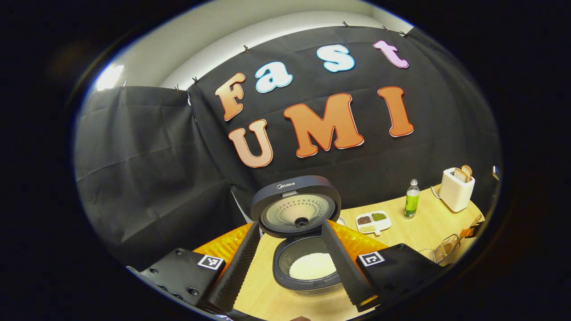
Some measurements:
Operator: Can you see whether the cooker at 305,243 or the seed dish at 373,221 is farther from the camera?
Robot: the seed dish
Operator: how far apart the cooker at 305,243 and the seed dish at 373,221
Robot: around 356 millimetres
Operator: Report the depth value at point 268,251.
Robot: around 557 millimetres
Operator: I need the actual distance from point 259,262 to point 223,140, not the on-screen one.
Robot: around 942 millimetres
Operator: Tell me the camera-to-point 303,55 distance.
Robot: around 611 millimetres
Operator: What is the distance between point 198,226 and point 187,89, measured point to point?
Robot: around 1317 millimetres
